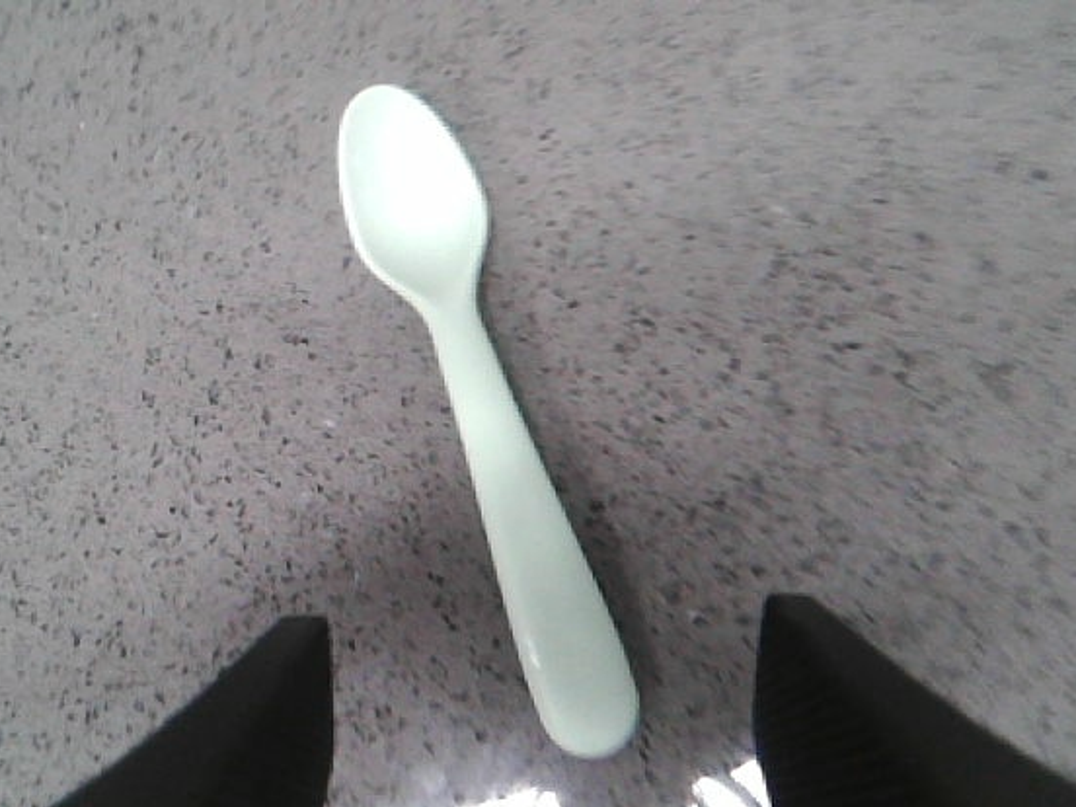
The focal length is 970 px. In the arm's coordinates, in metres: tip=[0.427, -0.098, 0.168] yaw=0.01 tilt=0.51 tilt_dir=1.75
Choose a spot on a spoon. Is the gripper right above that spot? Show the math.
Spoon: at (412, 195)
Where the gripper would land: (569, 614)
Offset right in the picture: about -0.038 m
Offset up in the picture: about 0.097 m
Picture right, in the arm's axes = (cos(yaw), sin(yaw)) = (cos(0.01), sin(0.01)) = (1.000, 0.010)
Picture up, in the arm's axes = (-sin(yaw), cos(yaw)) = (-0.010, 1.000)
Move = offset right * picture right + offset up * picture up = -0.038 * (1.000, 0.010) + 0.097 * (-0.010, 1.000) = (-0.039, 0.097) m
Target = tip + move = (0.427, -0.098) + (-0.039, 0.097) = (0.388, -0.001) m
Length of the move = sqrt((-0.039)^2 + 0.097^2) = 0.105 m
Lined up (within 0.02 m)? 0.105 >= 0.02, so no
